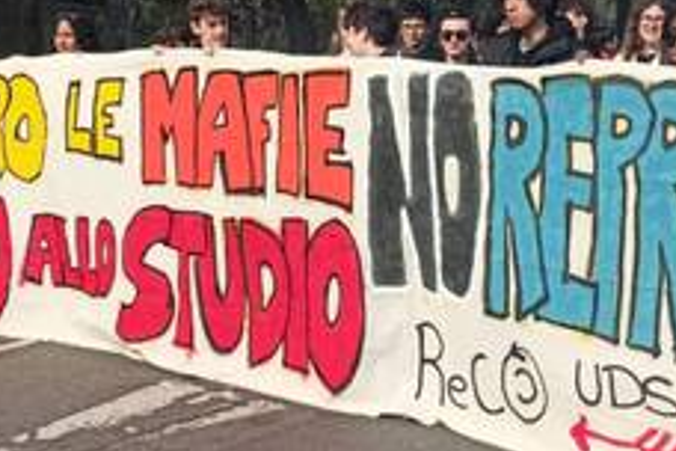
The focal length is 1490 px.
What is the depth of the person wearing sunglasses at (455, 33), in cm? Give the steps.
Edges: (457, 10), (457, 63)
Real size ≈ 31.7 cm
Size in the image = 63 - 10 = 53 px
Distance from the camera = focal length * real size / size in the image = 1490 * 31.7 / 53 = 891.2 cm
